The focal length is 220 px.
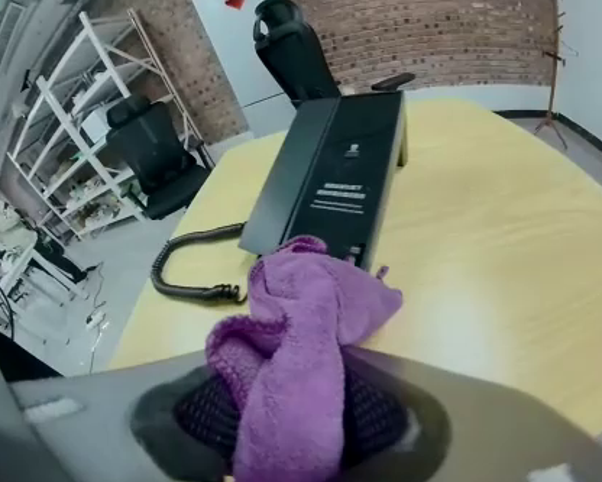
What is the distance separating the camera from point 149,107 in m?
1.22

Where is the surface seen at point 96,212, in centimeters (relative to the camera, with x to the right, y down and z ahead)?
(-321.6, -45.5, 263.4)

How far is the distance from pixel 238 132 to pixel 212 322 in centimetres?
231.9

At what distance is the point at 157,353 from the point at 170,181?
1654 mm

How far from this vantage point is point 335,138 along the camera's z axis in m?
0.19

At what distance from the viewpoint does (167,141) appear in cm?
136.5

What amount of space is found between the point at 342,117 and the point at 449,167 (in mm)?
150

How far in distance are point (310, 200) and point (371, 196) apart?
0.05m

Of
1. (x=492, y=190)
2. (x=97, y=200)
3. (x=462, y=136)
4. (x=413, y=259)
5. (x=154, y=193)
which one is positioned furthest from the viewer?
(x=97, y=200)

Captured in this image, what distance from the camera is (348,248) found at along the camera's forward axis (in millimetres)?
153

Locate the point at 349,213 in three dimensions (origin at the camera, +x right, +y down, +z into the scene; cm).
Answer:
(3.6, -2.1, 16.1)

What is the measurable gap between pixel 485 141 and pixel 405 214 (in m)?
0.22

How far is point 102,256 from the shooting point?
6.753ft

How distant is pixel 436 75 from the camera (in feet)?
4.81

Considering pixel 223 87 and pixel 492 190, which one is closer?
pixel 492 190

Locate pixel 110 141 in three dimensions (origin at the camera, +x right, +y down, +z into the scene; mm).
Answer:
(-1345, -713, 1159)

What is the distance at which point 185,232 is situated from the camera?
306 mm

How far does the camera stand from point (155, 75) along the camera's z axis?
1579 millimetres

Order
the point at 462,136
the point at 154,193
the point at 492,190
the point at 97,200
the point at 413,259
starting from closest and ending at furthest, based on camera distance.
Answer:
the point at 413,259, the point at 492,190, the point at 462,136, the point at 154,193, the point at 97,200

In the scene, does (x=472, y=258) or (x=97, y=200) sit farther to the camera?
(x=97, y=200)

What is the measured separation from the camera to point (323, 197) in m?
0.18

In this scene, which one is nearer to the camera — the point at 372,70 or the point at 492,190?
the point at 492,190

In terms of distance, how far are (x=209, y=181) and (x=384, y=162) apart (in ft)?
1.22
